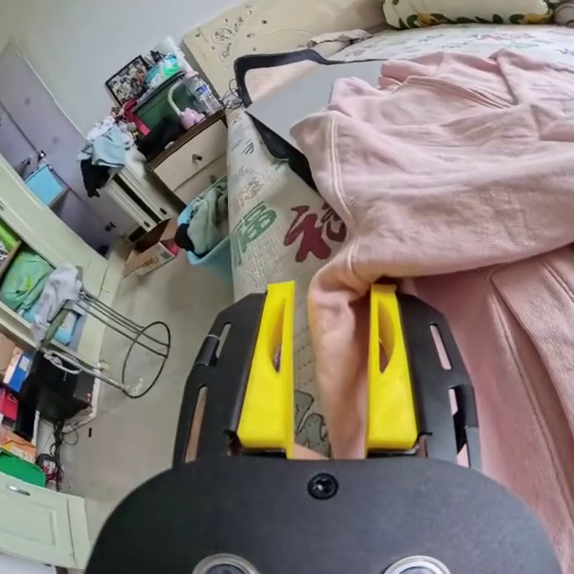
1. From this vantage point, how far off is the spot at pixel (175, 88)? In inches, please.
about 50.7 inches
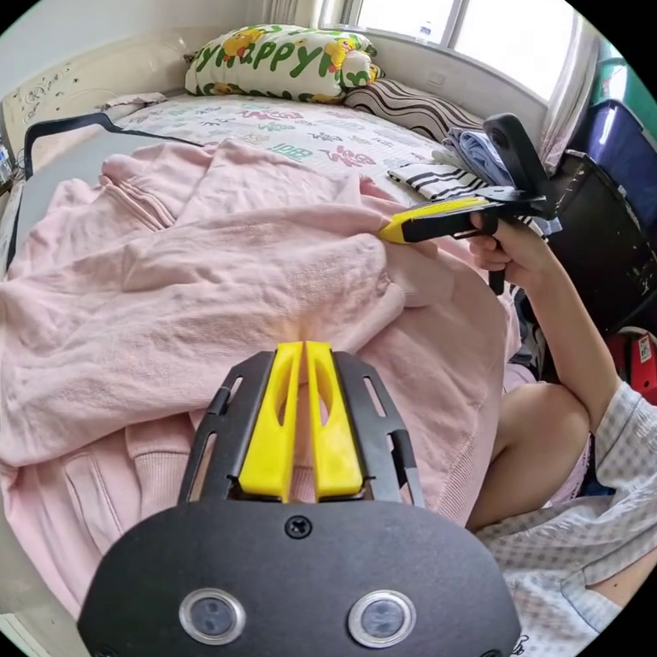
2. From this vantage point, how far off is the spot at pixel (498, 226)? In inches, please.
about 7.7 inches
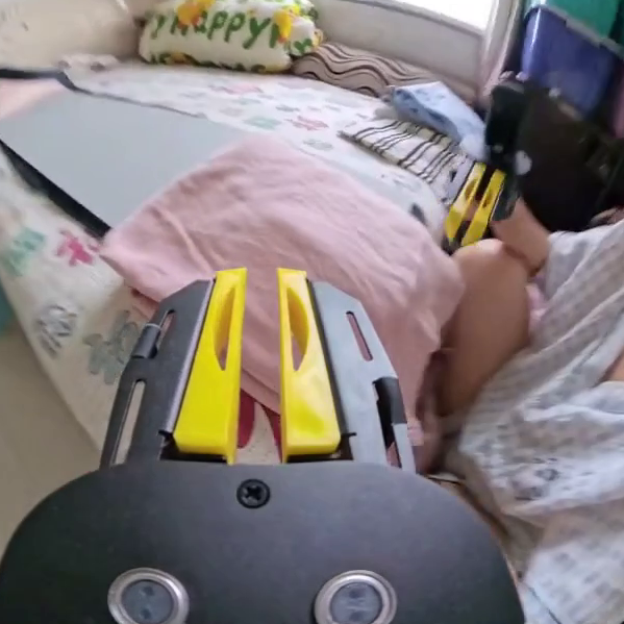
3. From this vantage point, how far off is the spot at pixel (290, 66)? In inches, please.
about 50.0 inches
